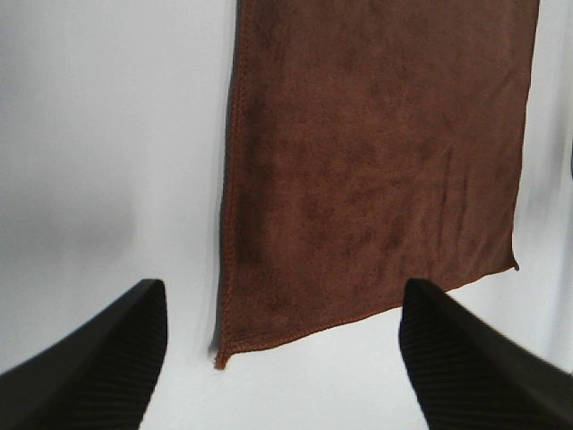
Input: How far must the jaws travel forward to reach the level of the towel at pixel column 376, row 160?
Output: 13.9 centimeters
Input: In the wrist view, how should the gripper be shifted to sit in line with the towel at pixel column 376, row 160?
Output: right: 5.4 centimeters / up: 0.2 centimeters
